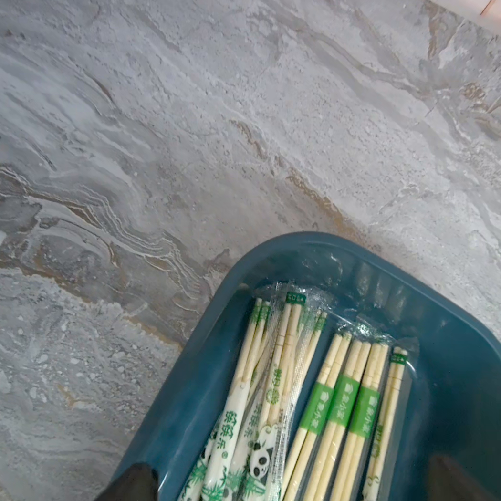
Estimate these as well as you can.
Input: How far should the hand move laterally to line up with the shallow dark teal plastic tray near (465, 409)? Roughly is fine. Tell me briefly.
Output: 10 cm to the right or so.
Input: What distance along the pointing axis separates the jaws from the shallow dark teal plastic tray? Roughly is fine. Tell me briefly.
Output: Something like 7 cm.
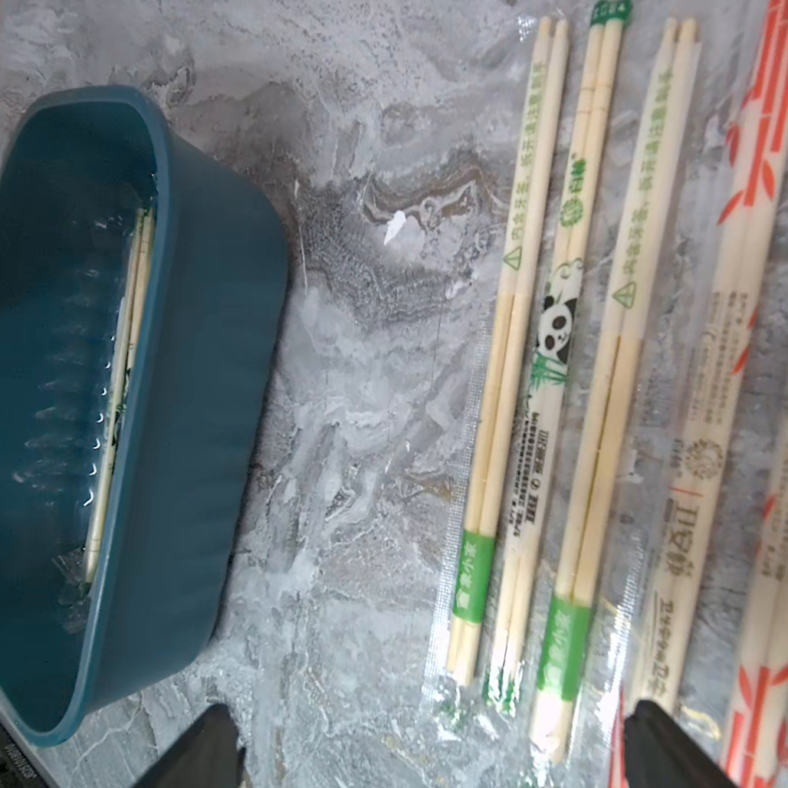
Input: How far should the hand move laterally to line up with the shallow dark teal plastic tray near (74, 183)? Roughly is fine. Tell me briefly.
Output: 19 cm to the left or so.
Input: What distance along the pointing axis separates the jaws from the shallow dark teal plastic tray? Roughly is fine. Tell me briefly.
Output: Something like 22 cm.
